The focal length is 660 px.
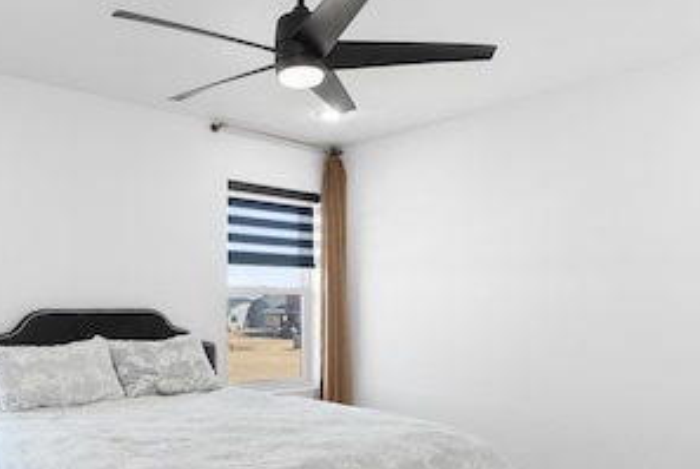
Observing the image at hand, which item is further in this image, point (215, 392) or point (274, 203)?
point (274, 203)

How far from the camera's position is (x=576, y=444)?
3896mm

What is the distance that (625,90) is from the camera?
3959 millimetres

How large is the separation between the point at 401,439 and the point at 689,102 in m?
2.42

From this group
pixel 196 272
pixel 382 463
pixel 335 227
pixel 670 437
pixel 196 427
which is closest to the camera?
pixel 382 463

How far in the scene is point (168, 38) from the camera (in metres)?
3.25

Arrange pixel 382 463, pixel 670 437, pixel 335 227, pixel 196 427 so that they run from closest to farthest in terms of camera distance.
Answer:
pixel 382 463
pixel 196 427
pixel 670 437
pixel 335 227

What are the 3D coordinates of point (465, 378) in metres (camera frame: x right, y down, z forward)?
(0.75, 0.98, 4.45)

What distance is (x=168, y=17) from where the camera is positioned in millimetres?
3005

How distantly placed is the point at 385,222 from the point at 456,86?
1269 mm

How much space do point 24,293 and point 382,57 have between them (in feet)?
7.60

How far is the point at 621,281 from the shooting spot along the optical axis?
12.6 feet

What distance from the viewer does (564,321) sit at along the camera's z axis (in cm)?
404

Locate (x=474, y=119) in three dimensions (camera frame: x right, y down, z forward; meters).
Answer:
(0.77, -0.71, 4.61)

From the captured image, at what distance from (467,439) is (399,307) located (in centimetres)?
232

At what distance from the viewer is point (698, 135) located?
3.68m

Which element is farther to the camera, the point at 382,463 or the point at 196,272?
the point at 196,272

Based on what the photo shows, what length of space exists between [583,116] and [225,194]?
2.26 m

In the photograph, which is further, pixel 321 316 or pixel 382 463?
pixel 321 316

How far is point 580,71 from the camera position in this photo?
3.96 metres

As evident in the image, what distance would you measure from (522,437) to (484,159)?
1777mm

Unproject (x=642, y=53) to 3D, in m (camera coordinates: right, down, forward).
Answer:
(1.43, -0.87, 3.73)

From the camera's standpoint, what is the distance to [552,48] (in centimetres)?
361
